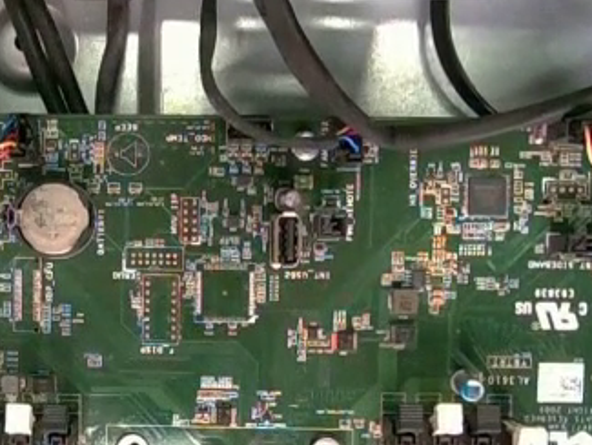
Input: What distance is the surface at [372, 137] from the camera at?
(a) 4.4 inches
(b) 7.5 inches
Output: b
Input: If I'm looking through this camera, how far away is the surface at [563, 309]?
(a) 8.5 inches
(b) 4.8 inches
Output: a
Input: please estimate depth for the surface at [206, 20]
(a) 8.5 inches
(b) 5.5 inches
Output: a
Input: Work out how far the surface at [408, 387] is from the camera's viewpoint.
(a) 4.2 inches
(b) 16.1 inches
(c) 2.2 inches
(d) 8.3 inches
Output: d
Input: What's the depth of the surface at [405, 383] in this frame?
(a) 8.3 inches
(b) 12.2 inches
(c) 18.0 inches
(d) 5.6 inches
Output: a
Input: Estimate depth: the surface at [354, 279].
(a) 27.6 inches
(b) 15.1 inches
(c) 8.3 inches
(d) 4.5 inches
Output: c
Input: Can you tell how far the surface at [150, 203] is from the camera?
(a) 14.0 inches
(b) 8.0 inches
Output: b
